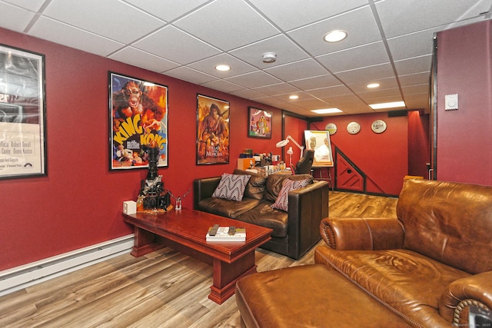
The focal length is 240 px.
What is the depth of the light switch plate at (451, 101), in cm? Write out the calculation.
Edge pixels: (451, 94), (451, 110)
True size ≈ 14.1 cm
Size in the image = 110 - 94 = 16 px
Depth = focal length × true size / size in the image = 240 × 14.1 / 16 = 211.5 cm
